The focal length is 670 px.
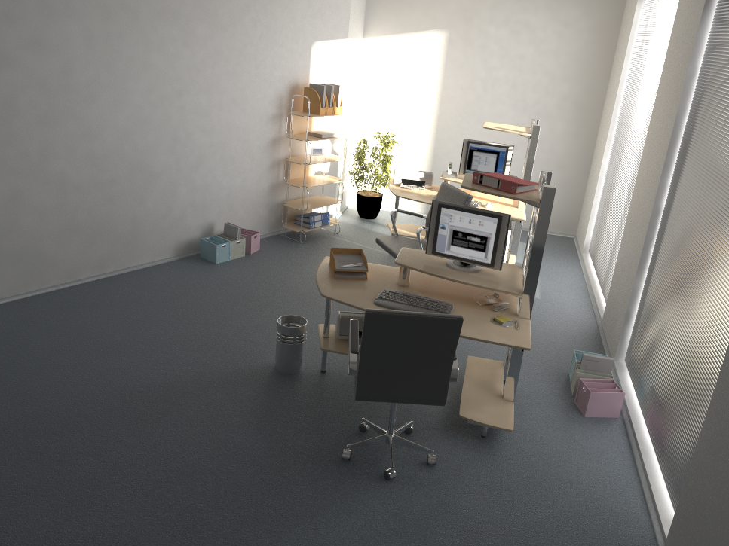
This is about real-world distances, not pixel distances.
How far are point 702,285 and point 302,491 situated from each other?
2.45 meters

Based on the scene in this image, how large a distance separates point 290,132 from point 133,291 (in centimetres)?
257

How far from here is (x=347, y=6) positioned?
291 inches

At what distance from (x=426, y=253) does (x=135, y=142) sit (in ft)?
9.67

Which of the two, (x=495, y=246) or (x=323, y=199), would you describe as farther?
(x=323, y=199)

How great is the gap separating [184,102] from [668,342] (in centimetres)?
451

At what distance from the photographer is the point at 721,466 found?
113 inches

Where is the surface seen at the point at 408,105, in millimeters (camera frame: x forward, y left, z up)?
(8455, -553, 2117)

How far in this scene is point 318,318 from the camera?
558 centimetres

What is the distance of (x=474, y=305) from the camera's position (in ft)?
14.0

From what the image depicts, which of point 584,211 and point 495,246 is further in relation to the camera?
point 584,211

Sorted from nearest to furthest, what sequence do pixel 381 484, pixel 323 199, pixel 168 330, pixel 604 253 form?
pixel 381 484 → pixel 168 330 → pixel 604 253 → pixel 323 199

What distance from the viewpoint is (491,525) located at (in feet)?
11.3

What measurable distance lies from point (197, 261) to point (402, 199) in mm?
3270

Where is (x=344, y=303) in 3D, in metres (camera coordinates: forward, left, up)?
(4.12, 0.12, -0.19)

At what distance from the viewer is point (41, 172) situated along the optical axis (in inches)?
208

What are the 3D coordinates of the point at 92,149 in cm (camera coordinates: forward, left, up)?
(556, 226, 103)

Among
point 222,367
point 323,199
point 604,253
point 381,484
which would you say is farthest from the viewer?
point 323,199

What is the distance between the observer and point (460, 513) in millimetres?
3508

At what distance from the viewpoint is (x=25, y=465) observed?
3551mm

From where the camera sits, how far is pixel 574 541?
133 inches

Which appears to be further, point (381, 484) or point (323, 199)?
point (323, 199)

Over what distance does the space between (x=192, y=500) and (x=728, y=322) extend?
2795 millimetres
